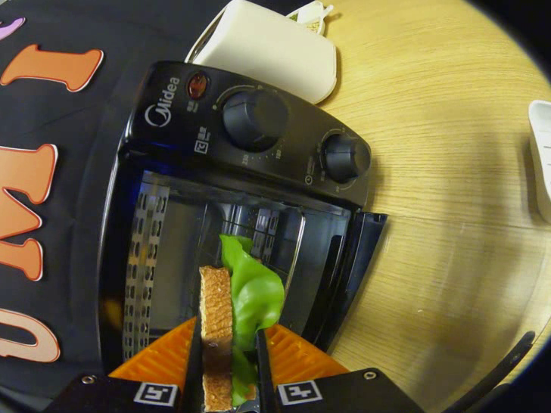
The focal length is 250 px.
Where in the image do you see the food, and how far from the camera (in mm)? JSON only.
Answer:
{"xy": [233, 316], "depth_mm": 117}

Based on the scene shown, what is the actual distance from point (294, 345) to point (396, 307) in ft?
0.363

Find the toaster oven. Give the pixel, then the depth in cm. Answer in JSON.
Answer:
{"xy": [248, 187], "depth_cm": 12.9}

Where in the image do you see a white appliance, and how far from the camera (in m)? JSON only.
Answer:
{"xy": [271, 44], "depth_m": 0.189}

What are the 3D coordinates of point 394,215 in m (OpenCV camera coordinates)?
(0.102, 0.007, 0.193)

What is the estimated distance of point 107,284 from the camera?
0.296ft

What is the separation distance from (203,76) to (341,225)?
145 mm

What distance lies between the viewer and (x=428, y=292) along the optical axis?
0.149 meters

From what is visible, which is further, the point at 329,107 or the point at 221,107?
the point at 329,107

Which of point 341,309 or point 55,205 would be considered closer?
point 341,309

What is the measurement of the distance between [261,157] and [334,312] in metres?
0.144

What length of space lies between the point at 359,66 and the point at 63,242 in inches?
26.28

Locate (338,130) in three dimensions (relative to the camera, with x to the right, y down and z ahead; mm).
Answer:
(45, -59, 160)

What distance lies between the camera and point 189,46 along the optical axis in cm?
53.0

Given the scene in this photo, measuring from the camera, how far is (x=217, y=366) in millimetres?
96

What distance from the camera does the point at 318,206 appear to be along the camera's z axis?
16.3 cm

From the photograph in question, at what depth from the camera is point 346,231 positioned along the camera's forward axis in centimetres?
18.1

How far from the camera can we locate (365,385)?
58 mm

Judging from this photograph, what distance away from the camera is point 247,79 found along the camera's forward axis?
11.8cm

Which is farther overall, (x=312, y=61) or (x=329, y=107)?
(x=329, y=107)
